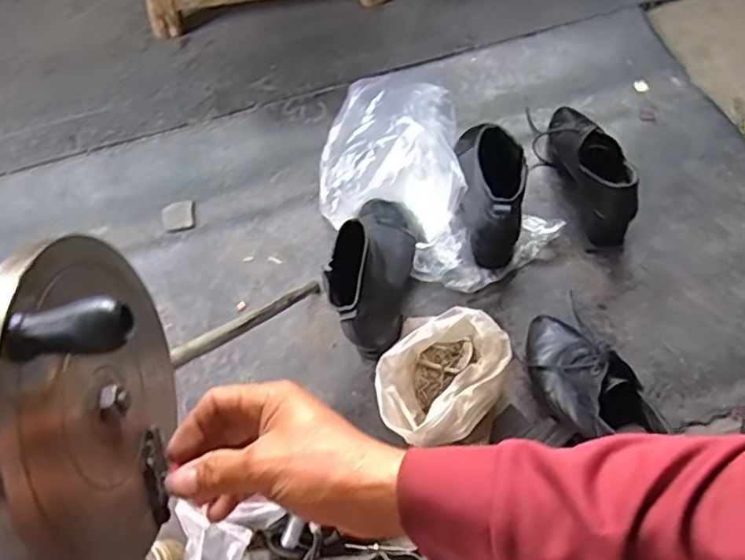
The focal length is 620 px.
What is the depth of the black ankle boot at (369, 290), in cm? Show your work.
Opposite edges: (394, 201), (367, 360)
Actual span ≈ 19.4 cm
Span in the image = √((394 − 367)² + (360 − 201)²) = 161 px
Distance from the camera = focal length × actual span / span in the image = 620 × 19.4 / 161 = 74.7 cm
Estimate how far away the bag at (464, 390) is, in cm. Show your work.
Opposite edges: (449, 309), (448, 444)
Actual span ≈ 14.8 cm
Span in the image = √((449 − 448)² + (444 − 309)²) = 135 px
Distance from the camera = focal length × actual span / span in the image = 620 × 14.8 / 135 = 68.0 cm
